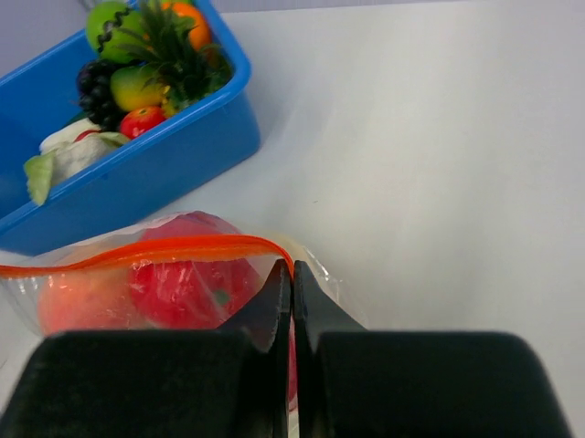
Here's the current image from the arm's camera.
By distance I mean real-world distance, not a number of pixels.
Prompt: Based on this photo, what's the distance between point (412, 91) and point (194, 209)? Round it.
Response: 32 cm

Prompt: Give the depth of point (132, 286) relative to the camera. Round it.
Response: 22 cm

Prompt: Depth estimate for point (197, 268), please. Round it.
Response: 20 cm

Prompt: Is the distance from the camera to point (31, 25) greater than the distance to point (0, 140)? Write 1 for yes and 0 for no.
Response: 1

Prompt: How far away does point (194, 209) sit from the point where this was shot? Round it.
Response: 47 cm

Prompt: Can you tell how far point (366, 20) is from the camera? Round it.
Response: 54 cm

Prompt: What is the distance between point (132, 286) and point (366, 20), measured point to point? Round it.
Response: 51 cm

